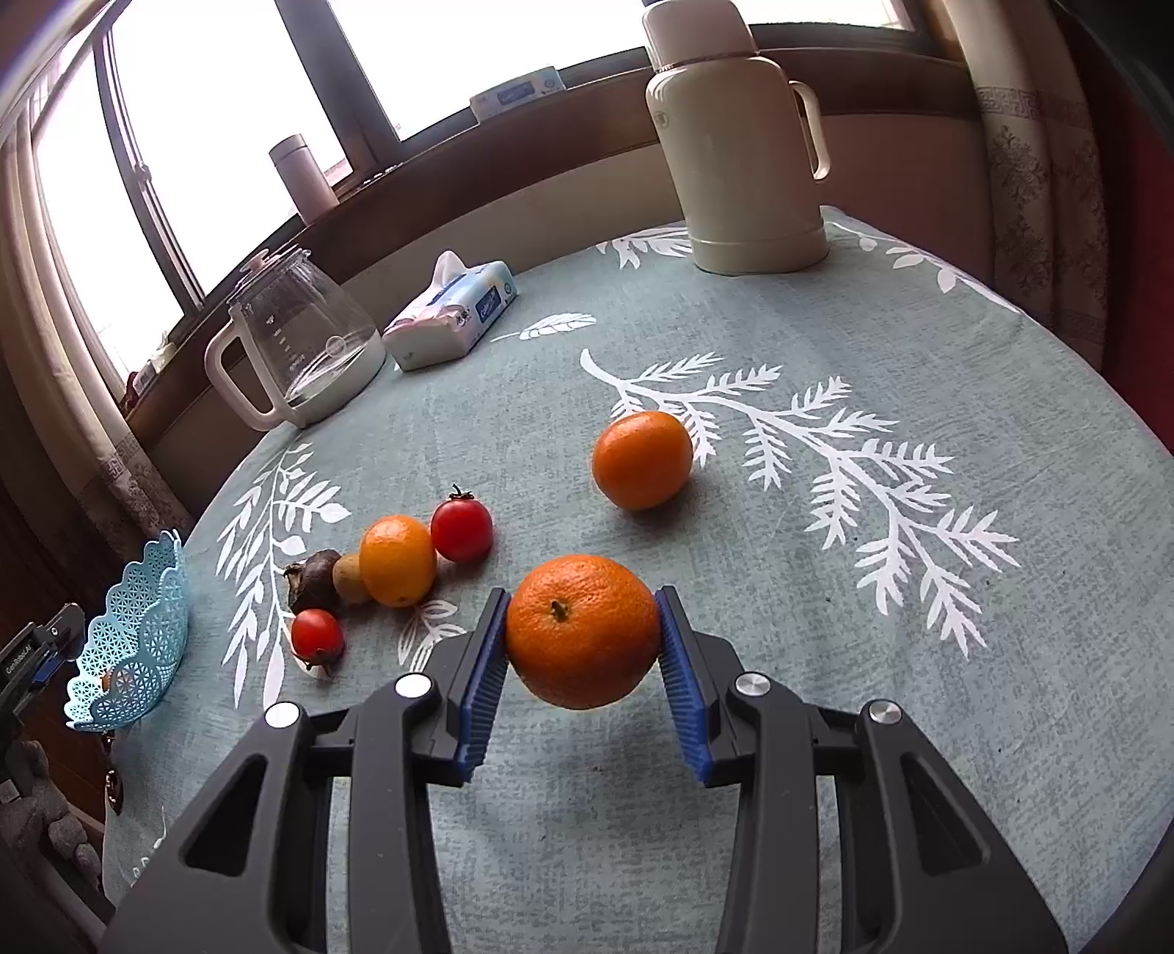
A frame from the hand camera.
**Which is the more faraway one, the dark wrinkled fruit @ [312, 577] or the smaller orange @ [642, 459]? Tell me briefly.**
It's the dark wrinkled fruit.

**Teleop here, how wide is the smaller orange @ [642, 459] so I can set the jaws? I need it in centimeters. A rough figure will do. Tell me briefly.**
4 centimeters or so.

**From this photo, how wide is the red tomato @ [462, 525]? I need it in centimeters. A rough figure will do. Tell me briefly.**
The red tomato @ [462, 525]: about 3 centimeters.

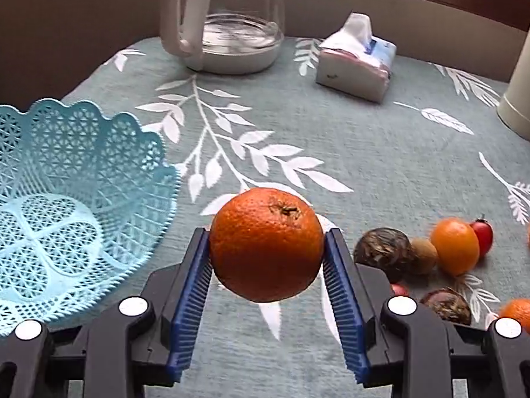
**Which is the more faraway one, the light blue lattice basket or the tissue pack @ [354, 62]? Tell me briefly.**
It's the tissue pack.

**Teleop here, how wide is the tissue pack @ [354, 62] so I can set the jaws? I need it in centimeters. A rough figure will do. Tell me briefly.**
10 centimeters or so.

